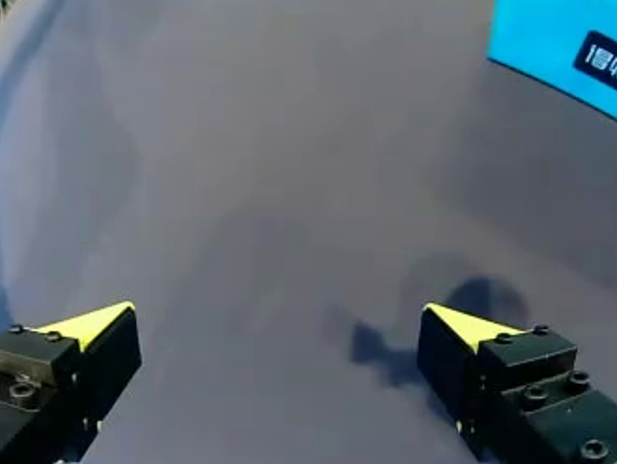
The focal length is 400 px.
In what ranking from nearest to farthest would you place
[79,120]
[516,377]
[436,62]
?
[516,377] → [436,62] → [79,120]

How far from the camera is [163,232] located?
393 millimetres

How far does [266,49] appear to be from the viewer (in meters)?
0.388

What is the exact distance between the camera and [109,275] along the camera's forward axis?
40.9cm

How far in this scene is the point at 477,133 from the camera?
31.2 centimetres

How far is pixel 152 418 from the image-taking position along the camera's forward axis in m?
0.369

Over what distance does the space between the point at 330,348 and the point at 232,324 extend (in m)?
0.094

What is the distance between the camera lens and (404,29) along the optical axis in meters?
0.344

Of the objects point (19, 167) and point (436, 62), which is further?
point (19, 167)

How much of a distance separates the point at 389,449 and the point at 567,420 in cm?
28.8

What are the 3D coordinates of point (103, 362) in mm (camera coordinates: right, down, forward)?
(-54, 37, 92)

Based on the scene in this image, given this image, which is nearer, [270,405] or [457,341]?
[457,341]

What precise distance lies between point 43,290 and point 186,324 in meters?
0.244

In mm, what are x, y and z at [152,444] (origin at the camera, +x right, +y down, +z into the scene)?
(-163, 241, 365)

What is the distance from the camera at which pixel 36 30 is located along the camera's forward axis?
0.566 metres

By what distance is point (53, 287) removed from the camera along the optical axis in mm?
438

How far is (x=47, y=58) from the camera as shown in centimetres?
52.8

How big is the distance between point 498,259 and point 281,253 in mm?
187

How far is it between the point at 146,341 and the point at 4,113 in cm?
54.2

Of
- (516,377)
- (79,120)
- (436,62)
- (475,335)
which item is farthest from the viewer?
(79,120)

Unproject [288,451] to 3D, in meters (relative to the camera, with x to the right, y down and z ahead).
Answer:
(-0.014, 0.205, 0.324)

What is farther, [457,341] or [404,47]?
[404,47]

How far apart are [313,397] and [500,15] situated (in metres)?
0.352
